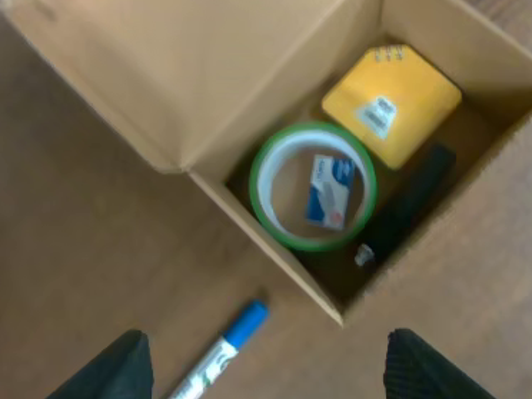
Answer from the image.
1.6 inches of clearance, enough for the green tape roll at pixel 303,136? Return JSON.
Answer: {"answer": false}
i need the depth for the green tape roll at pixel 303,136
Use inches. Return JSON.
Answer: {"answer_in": 13.4}
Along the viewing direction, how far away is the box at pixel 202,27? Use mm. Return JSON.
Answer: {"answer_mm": 293}
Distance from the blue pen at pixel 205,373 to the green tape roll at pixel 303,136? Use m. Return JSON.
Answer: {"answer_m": 0.198}
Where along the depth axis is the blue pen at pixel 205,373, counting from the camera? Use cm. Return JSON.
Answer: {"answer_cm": 36.0}
